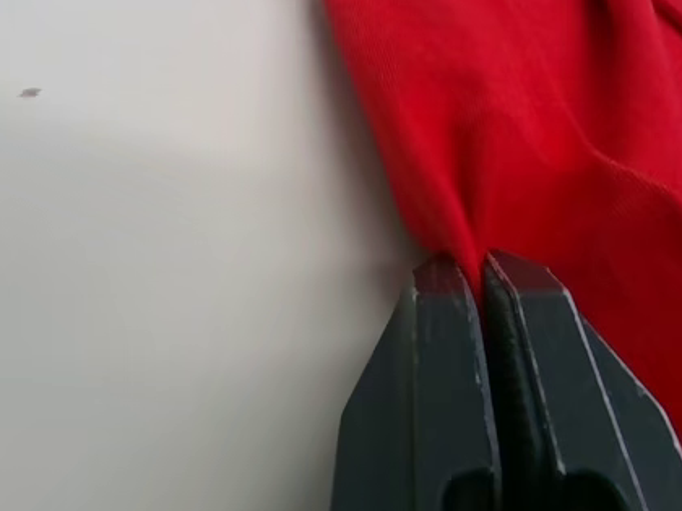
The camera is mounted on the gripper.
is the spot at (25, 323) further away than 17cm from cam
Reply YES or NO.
NO
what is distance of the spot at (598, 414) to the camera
Depth: 6cm.
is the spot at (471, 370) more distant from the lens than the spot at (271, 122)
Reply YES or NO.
NO
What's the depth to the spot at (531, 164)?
Looks like 11cm.
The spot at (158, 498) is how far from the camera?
Its depth is about 8cm.
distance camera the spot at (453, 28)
Estimated at 13cm.
